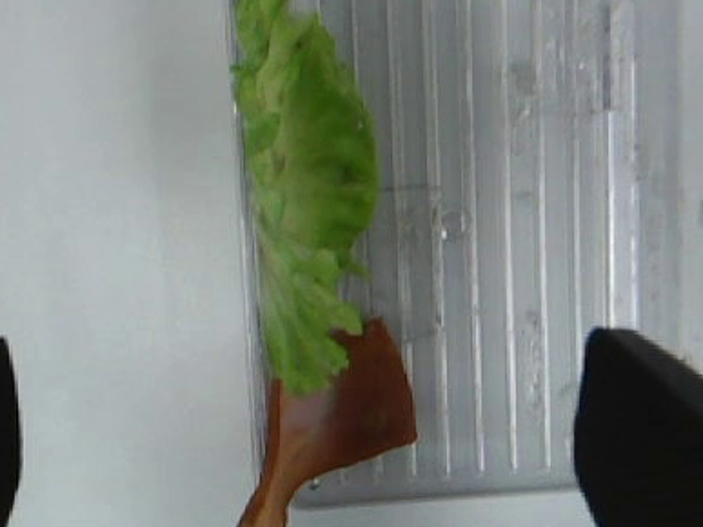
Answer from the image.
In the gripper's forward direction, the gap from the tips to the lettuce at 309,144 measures 15.2 centimetres.
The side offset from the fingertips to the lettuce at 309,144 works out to 0.6 centimetres to the right.
